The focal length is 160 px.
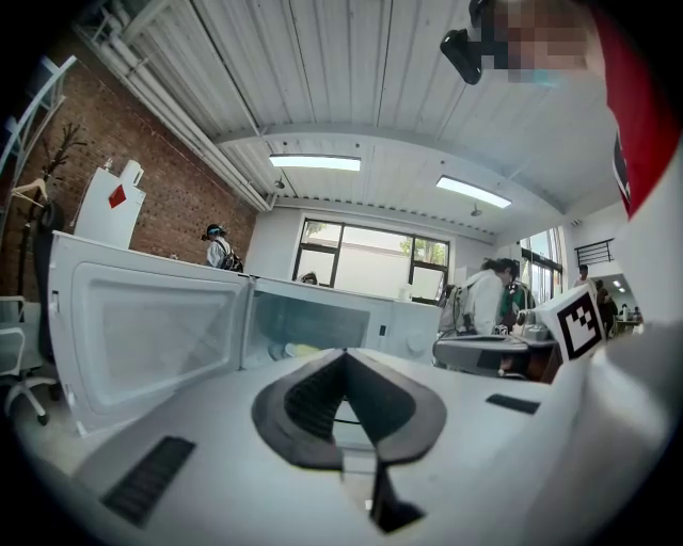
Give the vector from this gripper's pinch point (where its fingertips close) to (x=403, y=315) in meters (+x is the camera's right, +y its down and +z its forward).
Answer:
(0.109, 0.033, 0.177)

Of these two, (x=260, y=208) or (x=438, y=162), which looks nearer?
(x=438, y=162)

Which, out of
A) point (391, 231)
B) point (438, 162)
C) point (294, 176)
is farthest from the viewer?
point (391, 231)

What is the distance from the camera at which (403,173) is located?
2035mm

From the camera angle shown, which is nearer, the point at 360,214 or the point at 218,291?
the point at 218,291

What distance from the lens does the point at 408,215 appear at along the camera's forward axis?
311.5 cm

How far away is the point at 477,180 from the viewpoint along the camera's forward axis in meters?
1.707

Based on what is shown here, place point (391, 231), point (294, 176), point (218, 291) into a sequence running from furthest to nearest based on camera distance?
point (391, 231) > point (294, 176) > point (218, 291)

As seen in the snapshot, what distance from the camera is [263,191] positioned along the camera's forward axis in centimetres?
303.6

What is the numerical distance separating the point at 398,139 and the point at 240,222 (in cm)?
296.6

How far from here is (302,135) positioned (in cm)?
146.4

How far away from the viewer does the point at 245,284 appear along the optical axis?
0.305m

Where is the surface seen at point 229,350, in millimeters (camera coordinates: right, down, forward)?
(-229, 165, 269)

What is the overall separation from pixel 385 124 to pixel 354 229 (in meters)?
2.277

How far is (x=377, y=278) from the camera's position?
11.036ft

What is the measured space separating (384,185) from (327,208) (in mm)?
1266

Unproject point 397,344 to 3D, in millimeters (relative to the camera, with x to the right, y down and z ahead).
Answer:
(104, 142, 277)

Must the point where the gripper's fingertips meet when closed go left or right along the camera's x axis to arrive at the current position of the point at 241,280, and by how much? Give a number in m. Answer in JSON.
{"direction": "left", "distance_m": 0.209}

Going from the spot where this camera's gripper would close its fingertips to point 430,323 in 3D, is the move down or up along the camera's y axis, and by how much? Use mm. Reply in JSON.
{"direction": "down", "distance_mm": 49}

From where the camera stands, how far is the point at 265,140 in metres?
1.526

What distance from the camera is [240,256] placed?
293.3 cm

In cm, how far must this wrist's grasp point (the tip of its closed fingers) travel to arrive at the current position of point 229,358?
31.3

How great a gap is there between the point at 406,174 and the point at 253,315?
100.02 inches

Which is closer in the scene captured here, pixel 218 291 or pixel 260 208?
pixel 218 291

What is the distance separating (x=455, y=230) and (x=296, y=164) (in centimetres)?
335.1

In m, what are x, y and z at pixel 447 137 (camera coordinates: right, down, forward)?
(1.137, -1.434, 1.247)

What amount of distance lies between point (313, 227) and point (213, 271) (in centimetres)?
346.0
